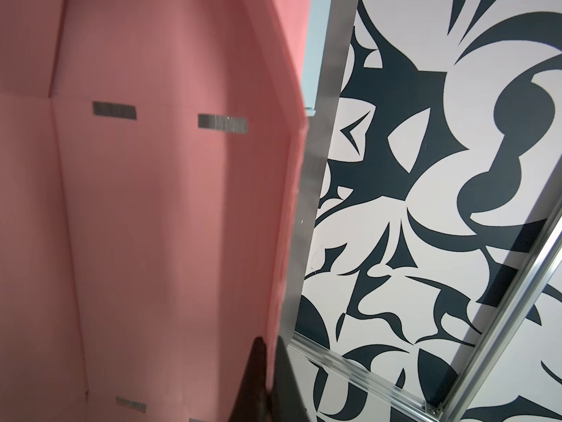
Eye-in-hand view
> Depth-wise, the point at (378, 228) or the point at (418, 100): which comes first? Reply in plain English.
In this photo, of the point at (378, 228) and the point at (418, 100), the one closer to the camera is the point at (418, 100).
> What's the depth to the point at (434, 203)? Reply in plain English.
From the look of it, the point at (434, 203) is 51.1 centimeters from the camera.
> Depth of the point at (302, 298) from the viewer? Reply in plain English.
Along the camera's viewing axis, the point at (302, 298) is 71.1 centimeters out.
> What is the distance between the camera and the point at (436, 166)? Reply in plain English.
Relative to the camera, the point at (436, 166) sits at a depth of 49.3 centimeters.
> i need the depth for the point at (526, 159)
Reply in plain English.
The camera's distance to the point at (526, 159) comes out to 44.0 centimeters.
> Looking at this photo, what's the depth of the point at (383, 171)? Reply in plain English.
The z-distance from the camera to the point at (383, 171) is 53.1 centimeters.
